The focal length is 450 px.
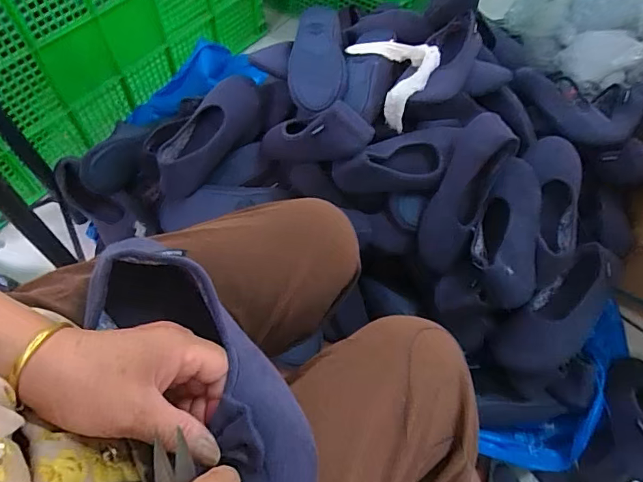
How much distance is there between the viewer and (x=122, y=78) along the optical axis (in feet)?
3.372

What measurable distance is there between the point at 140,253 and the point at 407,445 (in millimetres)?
235

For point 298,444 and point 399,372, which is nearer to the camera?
point 298,444

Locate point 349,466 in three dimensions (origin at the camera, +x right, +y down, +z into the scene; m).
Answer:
(0.019, 0.153, 0.310)

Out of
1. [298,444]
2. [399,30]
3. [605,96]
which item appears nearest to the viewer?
[298,444]

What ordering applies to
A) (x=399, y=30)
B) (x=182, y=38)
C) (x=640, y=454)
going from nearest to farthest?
1. (x=640, y=454)
2. (x=399, y=30)
3. (x=182, y=38)

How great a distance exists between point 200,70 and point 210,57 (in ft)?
0.134

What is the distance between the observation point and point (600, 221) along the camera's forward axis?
2.767 feet

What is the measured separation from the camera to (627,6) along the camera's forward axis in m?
1.099

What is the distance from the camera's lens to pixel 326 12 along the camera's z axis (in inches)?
32.40

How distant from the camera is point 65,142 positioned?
3.242 ft

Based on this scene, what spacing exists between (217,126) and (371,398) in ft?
1.995

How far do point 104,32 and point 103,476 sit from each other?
0.960 meters

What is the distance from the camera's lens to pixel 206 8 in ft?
3.760

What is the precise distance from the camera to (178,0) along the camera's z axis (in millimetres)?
1058

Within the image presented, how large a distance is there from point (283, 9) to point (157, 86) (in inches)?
21.85

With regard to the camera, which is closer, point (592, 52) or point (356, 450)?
point (356, 450)

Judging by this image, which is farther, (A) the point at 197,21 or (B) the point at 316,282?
(A) the point at 197,21

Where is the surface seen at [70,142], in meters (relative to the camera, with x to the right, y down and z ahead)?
(-0.568, -0.223, 0.995)

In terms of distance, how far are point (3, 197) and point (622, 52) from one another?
4.162 feet

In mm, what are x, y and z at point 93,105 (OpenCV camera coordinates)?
(-518, -307, 999)

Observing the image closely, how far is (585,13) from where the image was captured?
3.741 feet

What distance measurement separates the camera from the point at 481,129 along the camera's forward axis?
71.3cm
